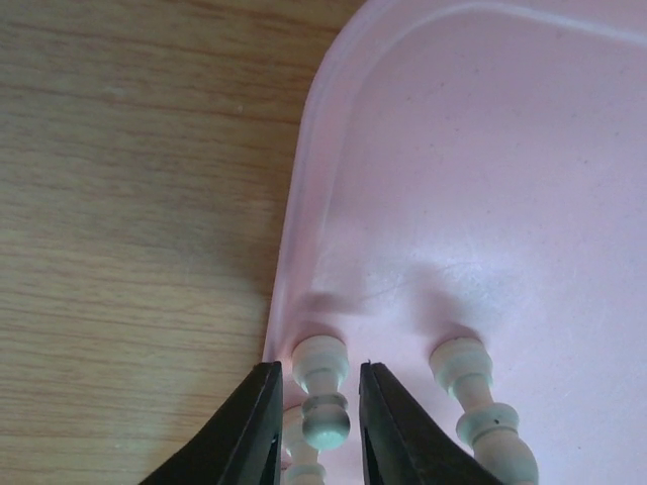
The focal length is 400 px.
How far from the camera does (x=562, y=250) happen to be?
100 mm

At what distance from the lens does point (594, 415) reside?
0.440 ft

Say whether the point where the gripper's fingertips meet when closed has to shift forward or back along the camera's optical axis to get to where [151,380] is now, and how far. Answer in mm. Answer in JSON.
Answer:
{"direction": "forward", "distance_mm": 26}

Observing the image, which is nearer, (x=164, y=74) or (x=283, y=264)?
(x=164, y=74)

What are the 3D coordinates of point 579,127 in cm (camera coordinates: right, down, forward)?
(5.6, -2.5, 8.5)

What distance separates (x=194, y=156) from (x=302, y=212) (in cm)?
2.7

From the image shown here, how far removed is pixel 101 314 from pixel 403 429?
3.42 inches

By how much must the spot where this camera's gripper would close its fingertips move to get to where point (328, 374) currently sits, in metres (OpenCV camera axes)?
(0.001, -0.001, 0.007)

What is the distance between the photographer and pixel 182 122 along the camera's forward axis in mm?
83

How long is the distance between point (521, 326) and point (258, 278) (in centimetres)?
7.5

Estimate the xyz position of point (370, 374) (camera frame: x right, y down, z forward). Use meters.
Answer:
(0.011, 0.028, 0.085)

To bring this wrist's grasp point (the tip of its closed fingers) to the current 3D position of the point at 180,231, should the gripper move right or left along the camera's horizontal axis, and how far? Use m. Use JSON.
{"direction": "left", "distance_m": 0.035}

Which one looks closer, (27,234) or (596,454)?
(27,234)

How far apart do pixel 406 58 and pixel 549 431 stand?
13.5 cm

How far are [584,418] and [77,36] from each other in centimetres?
18.0

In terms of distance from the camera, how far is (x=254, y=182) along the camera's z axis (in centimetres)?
9.1

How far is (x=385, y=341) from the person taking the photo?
112 mm

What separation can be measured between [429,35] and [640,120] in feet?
0.167

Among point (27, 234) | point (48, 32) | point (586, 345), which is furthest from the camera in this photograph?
point (586, 345)

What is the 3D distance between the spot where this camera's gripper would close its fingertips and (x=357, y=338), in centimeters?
2.0

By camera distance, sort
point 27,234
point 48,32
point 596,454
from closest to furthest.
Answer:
point 48,32
point 27,234
point 596,454

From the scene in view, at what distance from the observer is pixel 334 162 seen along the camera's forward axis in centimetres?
8.7

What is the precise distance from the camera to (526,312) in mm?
109

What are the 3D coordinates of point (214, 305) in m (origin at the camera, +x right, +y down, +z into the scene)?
(-0.029, 0.017, 0.108)

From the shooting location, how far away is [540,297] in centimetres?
10.7

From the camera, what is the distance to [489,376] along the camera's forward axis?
0.350 ft
